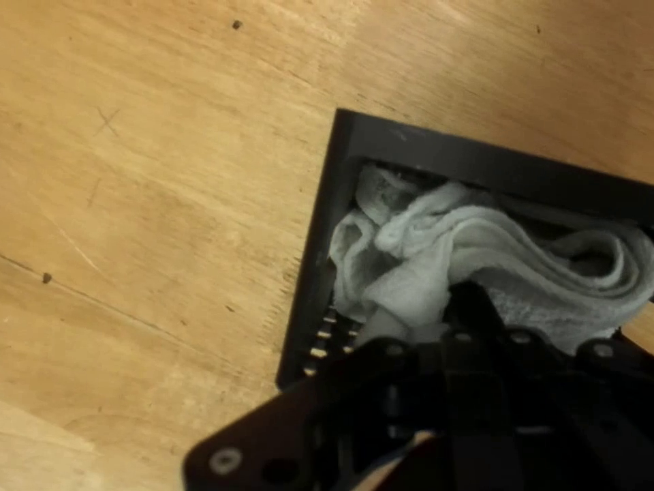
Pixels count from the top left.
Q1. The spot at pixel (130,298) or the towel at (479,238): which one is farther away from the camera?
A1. The spot at pixel (130,298).

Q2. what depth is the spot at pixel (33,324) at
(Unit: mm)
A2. 292 mm.

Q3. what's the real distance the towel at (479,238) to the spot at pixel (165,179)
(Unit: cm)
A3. 17.8 cm.

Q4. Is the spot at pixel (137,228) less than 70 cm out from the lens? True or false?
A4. True.

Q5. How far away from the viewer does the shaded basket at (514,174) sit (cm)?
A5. 12.1 cm.

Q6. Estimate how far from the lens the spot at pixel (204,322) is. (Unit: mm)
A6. 280 mm.

